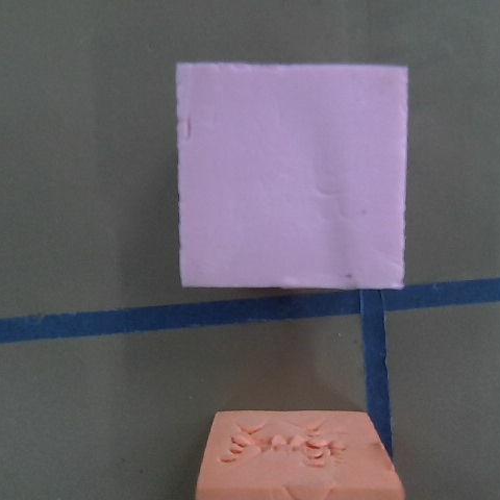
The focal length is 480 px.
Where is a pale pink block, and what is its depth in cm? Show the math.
Pixel: (294, 150)
Endpoints: (179, 175), (405, 177)
Apparent size = √((405 − 179)² + (177 − 175)²) = 226 px
Real size ≈ 6.2 cm
Depth = focal length × real size ÷ apparent size = 480 × 6.2 ÷ 226 = 13.2 cm
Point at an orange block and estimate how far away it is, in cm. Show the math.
Pixel: (264, 455)
Endpoints: (204, 455), (386, 455)
Apparent size = 386 − 204 = 182 px
Real size ≈ 5.9 cm
Depth = focal length × real size ÷ apparent size = 480 × 5.9 ÷ 182 = 15.6 cm
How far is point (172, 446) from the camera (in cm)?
19.3
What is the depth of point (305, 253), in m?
0.133
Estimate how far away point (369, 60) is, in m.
0.187
